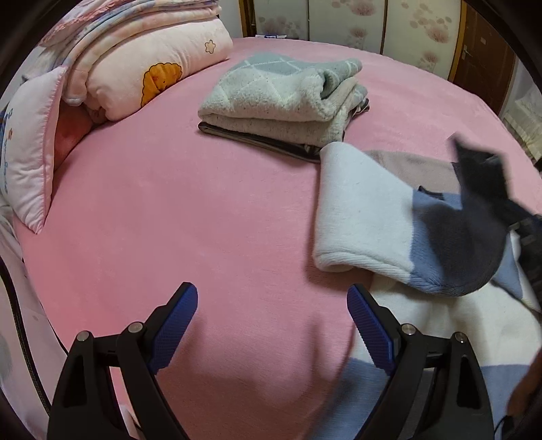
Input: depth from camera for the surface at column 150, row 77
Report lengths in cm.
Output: 40.0 centimetres.
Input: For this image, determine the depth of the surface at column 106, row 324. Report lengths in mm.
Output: 155 millimetres.
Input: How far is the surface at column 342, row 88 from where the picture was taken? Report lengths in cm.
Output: 22.2 centimetres.
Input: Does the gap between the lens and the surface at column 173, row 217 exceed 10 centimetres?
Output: Yes.
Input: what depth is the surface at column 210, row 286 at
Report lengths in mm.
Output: 177 millimetres.
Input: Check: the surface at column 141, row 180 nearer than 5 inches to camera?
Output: No.
